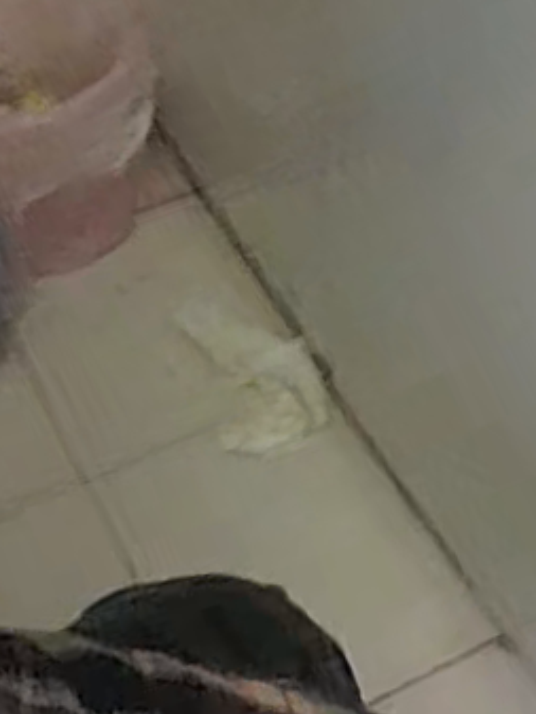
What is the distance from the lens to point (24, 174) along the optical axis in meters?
1.13

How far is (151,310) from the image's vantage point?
1.23m

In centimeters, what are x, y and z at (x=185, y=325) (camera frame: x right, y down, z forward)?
(-7.8, -3.0, 116.2)

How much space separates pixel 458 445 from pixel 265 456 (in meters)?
0.23

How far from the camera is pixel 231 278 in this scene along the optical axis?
1.26 metres

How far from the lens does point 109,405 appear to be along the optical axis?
1.21 metres

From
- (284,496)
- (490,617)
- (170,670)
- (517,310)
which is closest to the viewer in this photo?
(170,670)

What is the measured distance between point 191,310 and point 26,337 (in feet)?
0.54

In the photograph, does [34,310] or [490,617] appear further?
[34,310]

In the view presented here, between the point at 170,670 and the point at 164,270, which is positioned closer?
the point at 170,670

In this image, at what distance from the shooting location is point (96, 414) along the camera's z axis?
1216 millimetres

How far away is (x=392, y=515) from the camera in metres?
1.06

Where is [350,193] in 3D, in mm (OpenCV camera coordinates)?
(88, -173, 1293)

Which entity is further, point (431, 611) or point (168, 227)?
point (168, 227)

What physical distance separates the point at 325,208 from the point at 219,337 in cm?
21.5

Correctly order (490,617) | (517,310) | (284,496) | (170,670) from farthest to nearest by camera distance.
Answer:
(517,310) > (284,496) > (490,617) > (170,670)

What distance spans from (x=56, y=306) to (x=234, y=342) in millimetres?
191

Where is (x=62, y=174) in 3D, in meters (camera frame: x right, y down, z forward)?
(-0.188, -0.167, 1.128)

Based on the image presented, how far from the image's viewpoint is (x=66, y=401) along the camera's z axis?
1220mm

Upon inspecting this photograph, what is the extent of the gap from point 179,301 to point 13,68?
286 mm

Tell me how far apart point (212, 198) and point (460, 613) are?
0.53 metres

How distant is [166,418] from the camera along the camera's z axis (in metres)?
1.19

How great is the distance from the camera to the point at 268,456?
1110 mm
